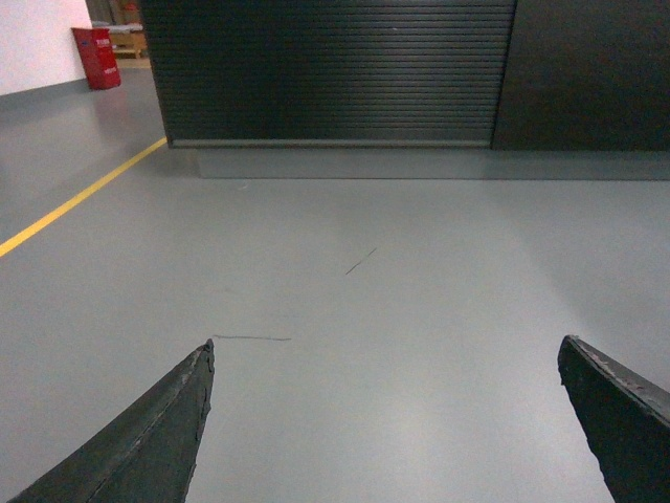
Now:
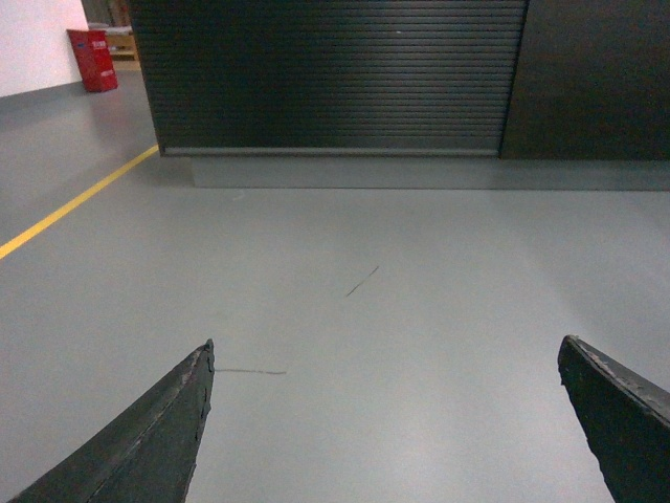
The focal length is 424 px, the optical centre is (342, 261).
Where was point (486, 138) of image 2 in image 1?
[478, 130]
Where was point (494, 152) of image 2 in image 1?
[486, 143]
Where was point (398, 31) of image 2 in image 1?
[394, 28]
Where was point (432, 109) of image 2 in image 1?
[428, 102]
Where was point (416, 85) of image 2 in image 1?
[412, 79]
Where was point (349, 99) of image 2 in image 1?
[348, 92]
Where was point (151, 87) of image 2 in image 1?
[159, 81]
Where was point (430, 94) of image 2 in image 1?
[426, 88]
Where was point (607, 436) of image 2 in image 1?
on the gripper
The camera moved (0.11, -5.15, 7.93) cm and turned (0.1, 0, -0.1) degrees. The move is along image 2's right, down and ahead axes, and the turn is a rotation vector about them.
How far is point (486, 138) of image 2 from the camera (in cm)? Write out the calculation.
In image 1: (478, 130)
Lens distortion: small
With the camera's turn undone = (478, 130) rotated by (-0.1, 0, 0.1) degrees = (478, 131)
Shift in x = 478 - 486 = -8 px, too small to triangulate
Depth by eye: about 161.8 cm
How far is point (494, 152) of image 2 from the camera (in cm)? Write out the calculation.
In image 1: (486, 143)
Lens distortion: small
With the camera's turn undone = (486, 143) rotated by (-0.1, 0, 0.1) degrees = (486, 144)
Shift in x = 486 - 494 = -8 px, too small to triangulate
Depth by eye: about 164.4 cm
